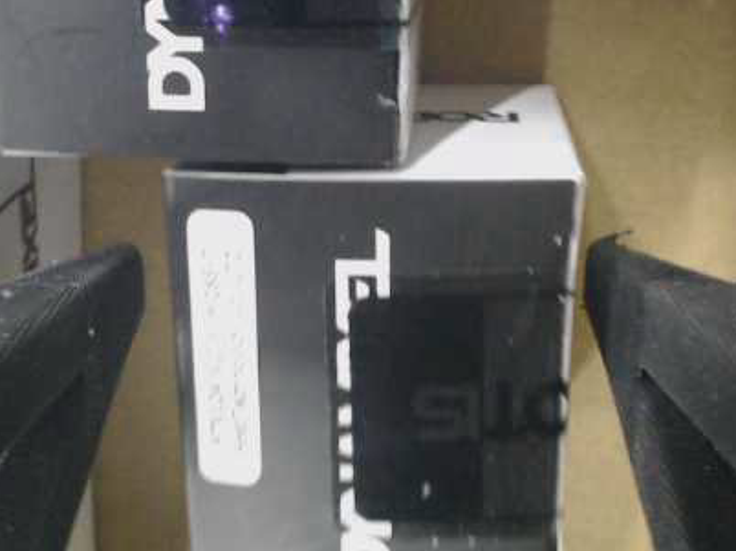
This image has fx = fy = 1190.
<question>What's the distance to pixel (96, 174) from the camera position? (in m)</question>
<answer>0.190</answer>
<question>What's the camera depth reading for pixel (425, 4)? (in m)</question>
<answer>0.177</answer>
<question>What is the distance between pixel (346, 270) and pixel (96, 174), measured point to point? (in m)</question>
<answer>0.070</answer>
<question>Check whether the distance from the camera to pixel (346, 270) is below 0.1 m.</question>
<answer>No</answer>
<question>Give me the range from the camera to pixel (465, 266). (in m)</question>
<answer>0.135</answer>
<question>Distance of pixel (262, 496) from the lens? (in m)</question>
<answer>0.147</answer>
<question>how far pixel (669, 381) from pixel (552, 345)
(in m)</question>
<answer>0.013</answer>
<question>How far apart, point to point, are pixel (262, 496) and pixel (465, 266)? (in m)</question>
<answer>0.039</answer>
